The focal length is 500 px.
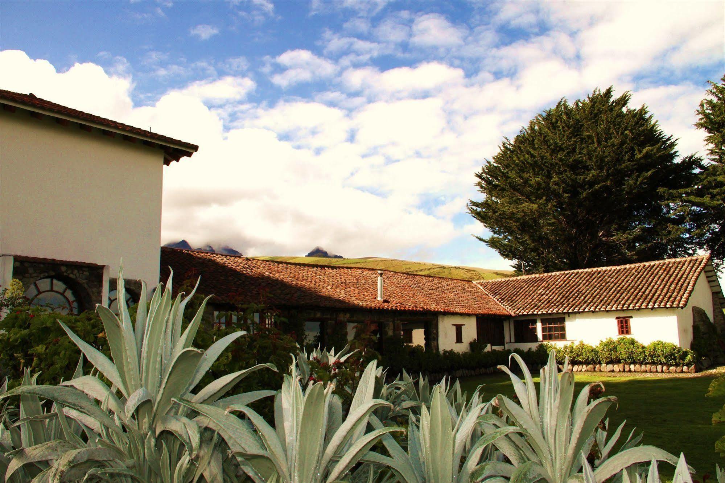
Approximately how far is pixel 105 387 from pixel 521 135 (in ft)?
104

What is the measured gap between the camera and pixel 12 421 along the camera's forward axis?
3369 mm

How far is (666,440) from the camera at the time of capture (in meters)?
8.04

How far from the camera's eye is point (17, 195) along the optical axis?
10.9 metres

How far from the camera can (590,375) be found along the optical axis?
1931cm

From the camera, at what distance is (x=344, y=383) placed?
149 inches

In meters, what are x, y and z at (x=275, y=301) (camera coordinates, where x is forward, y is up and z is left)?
(16.47, -1.96, 2.86)

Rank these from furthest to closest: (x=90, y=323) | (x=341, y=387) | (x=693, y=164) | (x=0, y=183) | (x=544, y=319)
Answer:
(x=693, y=164)
(x=544, y=319)
(x=0, y=183)
(x=90, y=323)
(x=341, y=387)

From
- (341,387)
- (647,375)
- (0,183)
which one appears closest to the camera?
(341,387)

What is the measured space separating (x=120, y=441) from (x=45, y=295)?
10786mm

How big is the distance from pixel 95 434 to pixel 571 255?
30.7 meters

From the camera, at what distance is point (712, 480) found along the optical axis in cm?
544

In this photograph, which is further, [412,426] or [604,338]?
[604,338]

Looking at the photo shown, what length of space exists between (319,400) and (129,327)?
0.99m

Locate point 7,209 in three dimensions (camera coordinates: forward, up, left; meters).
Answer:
(10.74, 0.69, 7.59)

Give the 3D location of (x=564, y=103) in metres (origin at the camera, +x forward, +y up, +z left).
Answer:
(30.02, 8.28, -12.09)

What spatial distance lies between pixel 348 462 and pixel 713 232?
3176 cm

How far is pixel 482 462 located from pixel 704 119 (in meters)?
31.6

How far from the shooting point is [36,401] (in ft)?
8.59

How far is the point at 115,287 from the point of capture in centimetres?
1295

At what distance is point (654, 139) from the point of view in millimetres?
28109

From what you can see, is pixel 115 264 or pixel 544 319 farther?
pixel 544 319

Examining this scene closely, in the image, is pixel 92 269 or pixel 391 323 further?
pixel 391 323
